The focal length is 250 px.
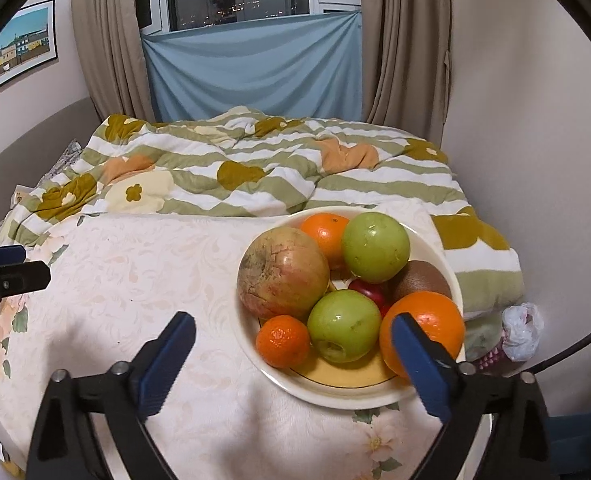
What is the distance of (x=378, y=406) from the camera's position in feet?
0.41

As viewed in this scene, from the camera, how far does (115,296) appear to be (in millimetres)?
225

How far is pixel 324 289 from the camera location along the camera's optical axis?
0.17 meters

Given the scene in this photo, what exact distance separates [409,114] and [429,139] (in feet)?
0.58

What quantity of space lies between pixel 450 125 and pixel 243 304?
1258mm

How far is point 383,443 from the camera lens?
0.13m

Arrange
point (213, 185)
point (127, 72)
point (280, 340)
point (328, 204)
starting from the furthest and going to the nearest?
point (127, 72) > point (213, 185) > point (328, 204) > point (280, 340)

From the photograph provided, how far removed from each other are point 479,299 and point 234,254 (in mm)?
417

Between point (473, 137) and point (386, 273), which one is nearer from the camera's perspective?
point (386, 273)

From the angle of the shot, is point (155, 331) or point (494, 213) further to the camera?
point (494, 213)

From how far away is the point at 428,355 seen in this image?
0.07m

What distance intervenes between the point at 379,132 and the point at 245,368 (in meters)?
1.08

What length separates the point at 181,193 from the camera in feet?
2.28

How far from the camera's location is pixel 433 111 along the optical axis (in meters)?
1.00

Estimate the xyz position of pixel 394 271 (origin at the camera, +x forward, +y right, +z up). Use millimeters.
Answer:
(175, 74, -23)

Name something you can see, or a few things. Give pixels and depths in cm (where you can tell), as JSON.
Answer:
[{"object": "big blotched apple", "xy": [283, 280], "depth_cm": 15.9}, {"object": "cream bowl", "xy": [376, 395], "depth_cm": 13.4}, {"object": "green-striped flowered quilt", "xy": [251, 173], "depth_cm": 69.1}, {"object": "plastic bag", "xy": [522, 331]}, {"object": "small mandarin", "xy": [283, 341], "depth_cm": 14.6}, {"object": "kiwi", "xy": [425, 280], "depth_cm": 17.6}]

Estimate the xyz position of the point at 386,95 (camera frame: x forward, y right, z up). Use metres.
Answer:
(1.058, 0.464, 0.742)

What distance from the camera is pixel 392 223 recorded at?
0.590 ft
